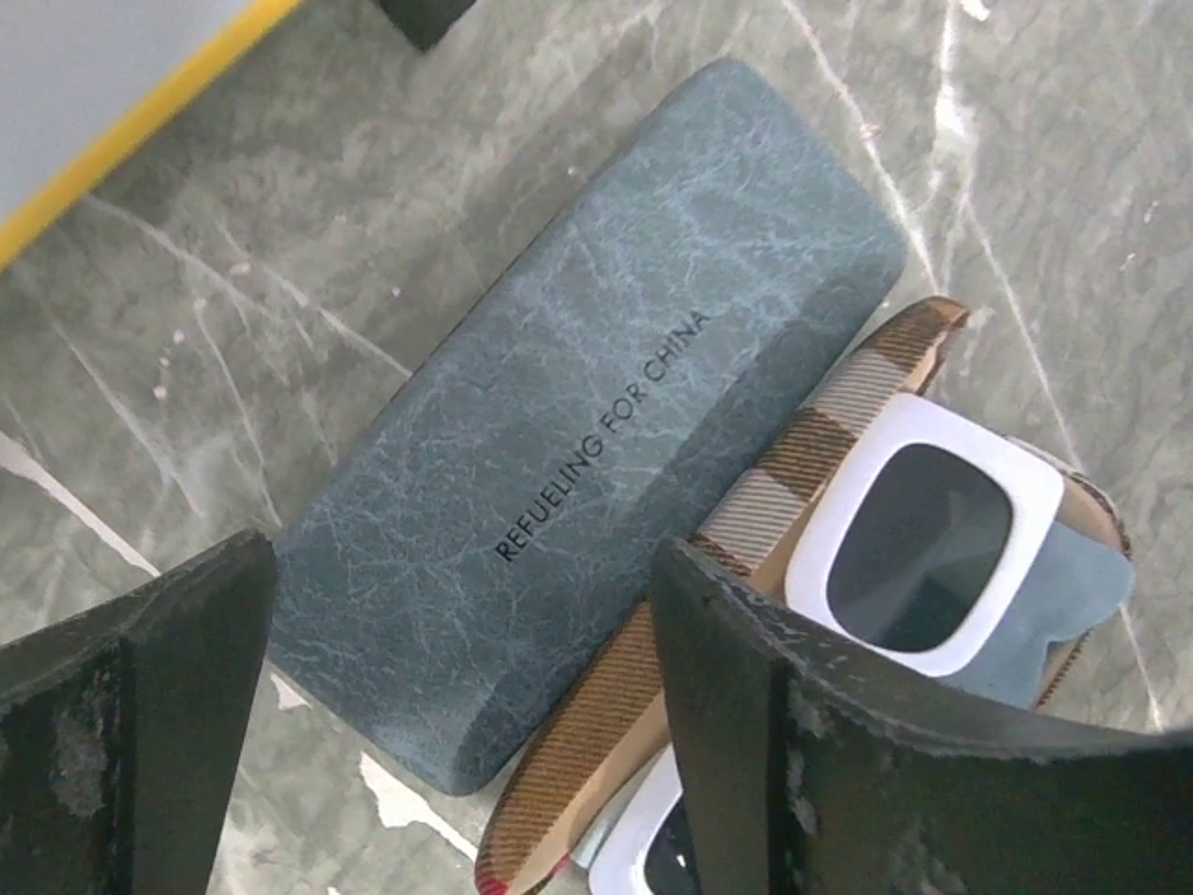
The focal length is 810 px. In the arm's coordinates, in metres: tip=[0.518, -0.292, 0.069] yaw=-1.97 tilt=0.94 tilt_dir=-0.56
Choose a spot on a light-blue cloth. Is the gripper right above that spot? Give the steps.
Light-blue cloth: at (1078, 582)
Going straight down, the gripper lands at: (449, 541)
Error right in the picture ≈ 0.145 m
Error up in the picture ≈ -0.010 m
Picture right, in the arm's axes = (cos(yaw), sin(yaw)) = (cos(-1.97), sin(-1.97)) = (-0.389, -0.921)
Picture up, in the arm's axes = (-sin(yaw), cos(yaw)) = (0.921, -0.389)
Move = error right × picture right + error up × picture up = 0.145 × (-0.389, -0.921) + (-0.010) × (0.921, -0.389) = (-0.066, -0.130) m
Target = tip + move = (0.518, -0.292) + (-0.066, -0.130) = (0.452, -0.422) m
Length of the move = √((-0.066)² + (-0.130)²) = 0.146 m
Lined up (within 0.02 m)? 0.146 ≥ 0.02, so no
